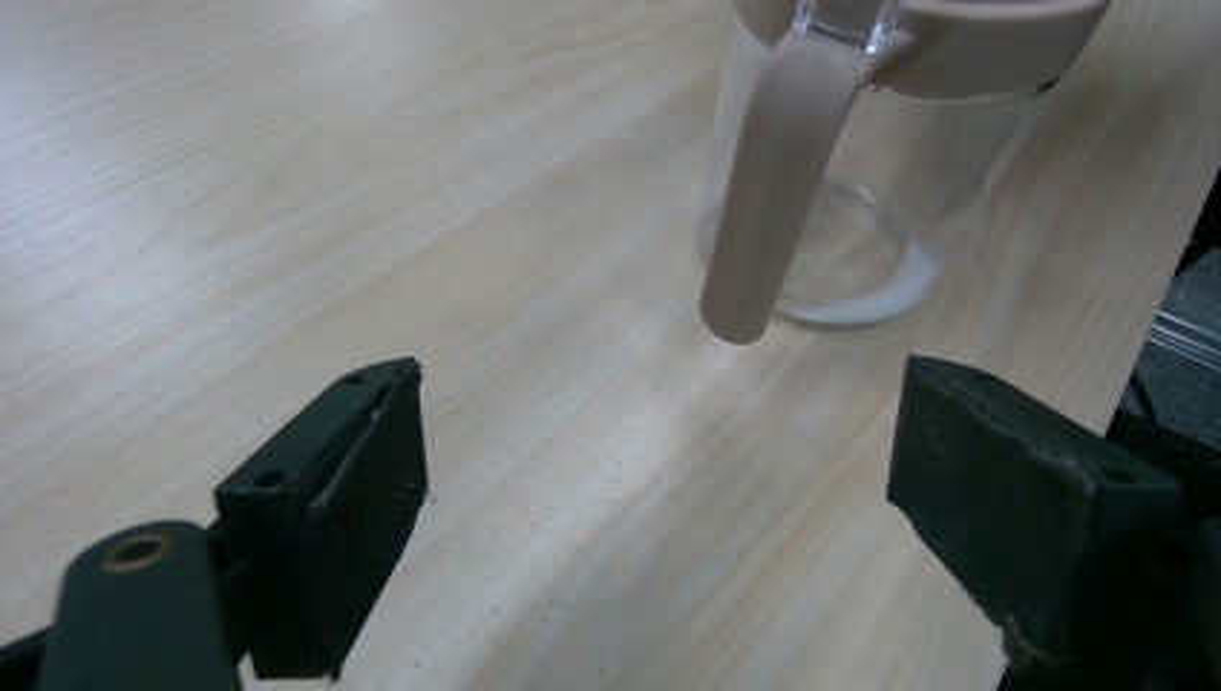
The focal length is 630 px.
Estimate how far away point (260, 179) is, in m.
0.225
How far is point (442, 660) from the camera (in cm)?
12.9
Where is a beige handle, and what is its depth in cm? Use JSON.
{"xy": [816, 70], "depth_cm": 11.0}
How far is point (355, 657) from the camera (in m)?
0.129
